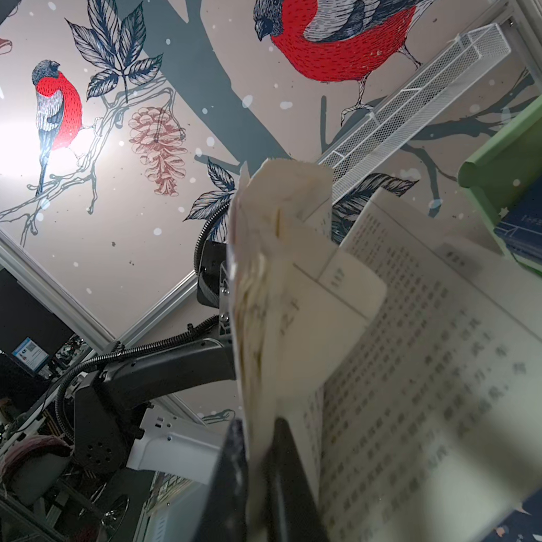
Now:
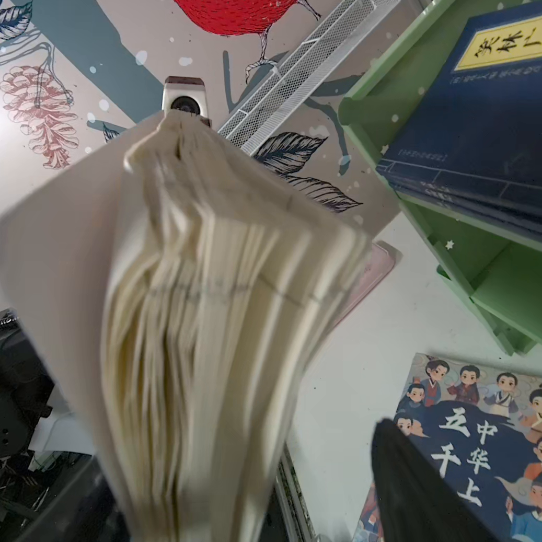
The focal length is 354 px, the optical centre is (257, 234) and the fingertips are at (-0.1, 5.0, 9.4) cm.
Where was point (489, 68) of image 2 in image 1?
out of view
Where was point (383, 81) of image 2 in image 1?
[509, 148]
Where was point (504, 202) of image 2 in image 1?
out of view
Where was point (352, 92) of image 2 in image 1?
[475, 157]
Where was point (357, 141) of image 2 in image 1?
[476, 203]
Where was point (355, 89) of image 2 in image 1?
[478, 153]
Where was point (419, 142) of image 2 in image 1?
out of view
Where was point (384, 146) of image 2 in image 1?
[503, 209]
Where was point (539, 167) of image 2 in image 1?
out of view
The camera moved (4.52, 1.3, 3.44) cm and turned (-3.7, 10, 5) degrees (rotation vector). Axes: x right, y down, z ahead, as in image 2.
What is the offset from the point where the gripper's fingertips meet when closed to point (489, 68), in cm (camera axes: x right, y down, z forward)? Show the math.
In image 1: out of view, so can't triangulate
Depth by eye ≈ 23.7 cm
Right of the camera ≈ 15.6 cm
Down from the camera ≈ -10.4 cm
Offset = (right, down, depth) - fingertips = (15.6, -10.4, 23.7) - (-0.1, 5.0, 9.4) = (15.7, -15.4, 14.3) cm
Between the fingers? no
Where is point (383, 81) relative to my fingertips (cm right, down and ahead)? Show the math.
In image 1: (509, 148)
Lens distortion: small
Corrected for the turn = (509, 148) rotated by (3.7, -10, -5) degrees = (421, 116)
Disparity in x = 421 - 383 = 38 px
Pixels from centre = 421 - 257 = 164 px
Depth = (focal length * move right - pixels from centre * move ahead) / disparity = (354 * 4.52 - 164 * 3.44) / 38 = (1600.08 - 564.16) / 38 = 1035.92 / 38 = 27.3 cm
Right of the camera ≈ 9.8 cm
Down from the camera ≈ -11.1 cm
Offset = (right, down, depth) - fingertips = (9.8, -11.1, 27.3) - (-0.1, 5.0, 9.4) = (9.9, -16.1, 17.9) cm
Between the fingers? no
